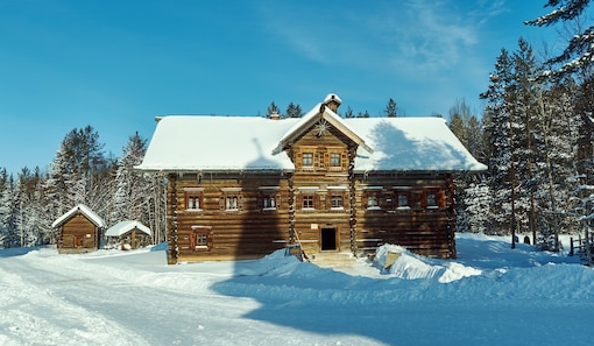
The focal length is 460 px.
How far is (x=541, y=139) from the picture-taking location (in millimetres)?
41132

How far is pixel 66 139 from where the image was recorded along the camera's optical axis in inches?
2496

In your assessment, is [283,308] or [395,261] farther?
[395,261]

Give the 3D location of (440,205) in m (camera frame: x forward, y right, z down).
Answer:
(29.18, 9.25, 2.10)

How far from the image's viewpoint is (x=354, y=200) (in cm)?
2869

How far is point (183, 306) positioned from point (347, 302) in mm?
4697

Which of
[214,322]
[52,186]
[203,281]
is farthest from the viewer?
[52,186]

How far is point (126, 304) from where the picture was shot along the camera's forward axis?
1390 cm

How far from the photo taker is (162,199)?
217ft

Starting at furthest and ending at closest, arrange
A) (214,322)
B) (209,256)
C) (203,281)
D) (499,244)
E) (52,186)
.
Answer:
(52,186) > (499,244) > (209,256) > (203,281) > (214,322)

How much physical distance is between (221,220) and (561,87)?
19.1 m

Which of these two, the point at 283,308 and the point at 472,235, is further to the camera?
the point at 472,235

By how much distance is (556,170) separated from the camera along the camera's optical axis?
39.7m

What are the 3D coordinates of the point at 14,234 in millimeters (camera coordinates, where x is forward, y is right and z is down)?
(74572, -44800, 9826)

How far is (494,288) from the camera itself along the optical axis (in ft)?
41.9

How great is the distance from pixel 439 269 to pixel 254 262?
10.4 metres

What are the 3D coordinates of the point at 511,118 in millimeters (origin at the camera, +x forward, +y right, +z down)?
(39552, 18784, -4778)

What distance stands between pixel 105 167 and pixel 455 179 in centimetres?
5324

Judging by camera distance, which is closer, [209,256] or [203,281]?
[203,281]

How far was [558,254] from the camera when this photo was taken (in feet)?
99.3

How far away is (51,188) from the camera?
207 ft

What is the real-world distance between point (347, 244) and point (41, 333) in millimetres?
20845

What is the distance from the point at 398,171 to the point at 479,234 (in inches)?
711
